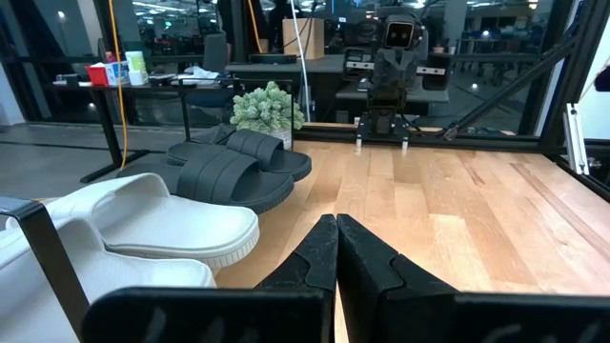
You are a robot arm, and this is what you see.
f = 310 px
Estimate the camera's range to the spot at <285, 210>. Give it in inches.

About 19.0 in.

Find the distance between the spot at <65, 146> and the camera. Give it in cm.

About 364.0 cm.

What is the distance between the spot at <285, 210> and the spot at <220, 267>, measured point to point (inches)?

About 8.1 in.

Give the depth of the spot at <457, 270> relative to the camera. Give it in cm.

About 35.3 cm.

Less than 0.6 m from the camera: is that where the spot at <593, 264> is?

Yes.

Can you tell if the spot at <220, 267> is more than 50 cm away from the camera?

No.

